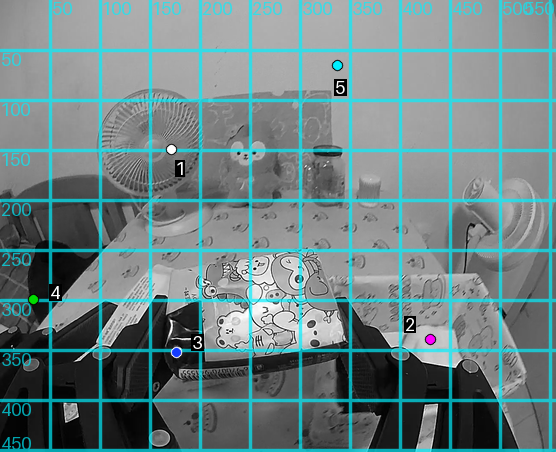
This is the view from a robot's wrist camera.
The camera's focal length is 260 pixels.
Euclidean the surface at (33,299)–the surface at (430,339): 103 centimeters
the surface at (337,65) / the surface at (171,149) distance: 46 centimeters
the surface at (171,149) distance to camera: 45 centimeters
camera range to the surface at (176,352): 9 centimeters
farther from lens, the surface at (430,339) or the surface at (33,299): the surface at (33,299)
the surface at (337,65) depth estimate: 58 centimeters
